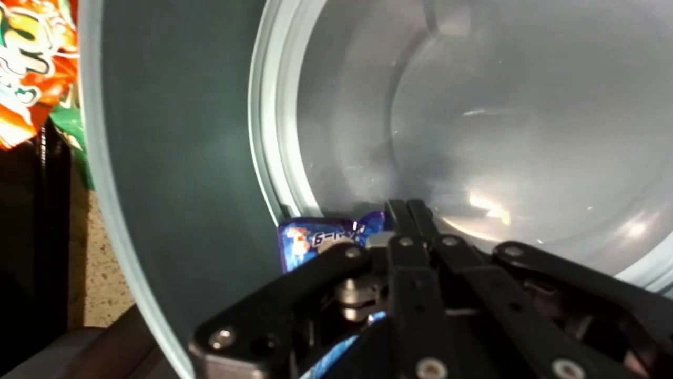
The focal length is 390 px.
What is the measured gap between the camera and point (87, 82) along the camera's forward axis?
12.2cm

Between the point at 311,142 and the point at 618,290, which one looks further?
the point at 311,142

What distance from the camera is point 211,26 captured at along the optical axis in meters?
0.150

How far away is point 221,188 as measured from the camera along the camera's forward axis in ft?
0.548

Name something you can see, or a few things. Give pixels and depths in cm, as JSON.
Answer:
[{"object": "small shiny blue-and-white sachet", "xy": [305, 245], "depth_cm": 16.7}, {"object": "bright green sachet", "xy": [73, 127], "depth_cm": 24.5}, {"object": "crinkly red-orange sachet", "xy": [32, 79], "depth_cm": 20.4}]

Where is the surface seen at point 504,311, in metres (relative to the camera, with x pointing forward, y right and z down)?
(0.087, 0.037, 0.027)

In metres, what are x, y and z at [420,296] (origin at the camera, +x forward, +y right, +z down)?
(0.093, 0.020, 0.025)

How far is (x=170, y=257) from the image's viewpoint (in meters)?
0.141

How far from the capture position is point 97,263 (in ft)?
1.020

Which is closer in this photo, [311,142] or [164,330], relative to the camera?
[164,330]

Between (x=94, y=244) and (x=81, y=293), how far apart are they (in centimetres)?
5.2

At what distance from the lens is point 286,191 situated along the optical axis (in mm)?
190

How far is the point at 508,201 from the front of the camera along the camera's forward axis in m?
0.188

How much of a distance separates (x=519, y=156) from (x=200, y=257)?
0.491 feet

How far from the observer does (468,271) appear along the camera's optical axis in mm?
103

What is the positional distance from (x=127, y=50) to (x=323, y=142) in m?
0.089

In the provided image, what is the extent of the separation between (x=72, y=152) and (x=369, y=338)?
29.4cm

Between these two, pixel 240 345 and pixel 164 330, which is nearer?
pixel 240 345
